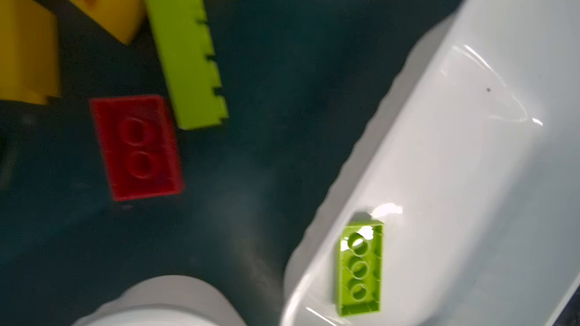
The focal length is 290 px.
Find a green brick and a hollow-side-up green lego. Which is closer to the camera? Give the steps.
Green brick: pixel (174, 0), depth ≈ 13.4 cm
Hollow-side-up green lego: pixel (360, 242), depth ≈ 20.4 cm
Comparison: 13.4 < 20.4
Closer: green brick
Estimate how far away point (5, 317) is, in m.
0.174
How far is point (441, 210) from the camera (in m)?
0.223
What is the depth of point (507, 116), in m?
0.215
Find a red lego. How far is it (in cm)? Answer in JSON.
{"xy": [136, 134], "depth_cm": 15.3}
